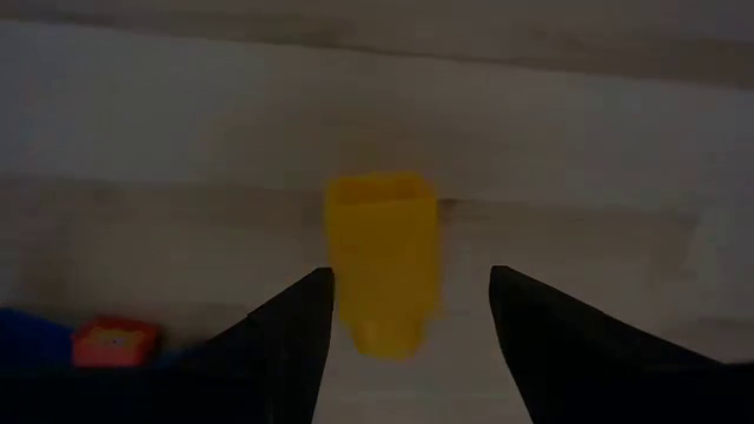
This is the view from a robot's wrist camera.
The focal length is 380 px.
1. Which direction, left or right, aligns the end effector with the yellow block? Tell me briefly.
Relative to the gripper, the yellow block is on the left.
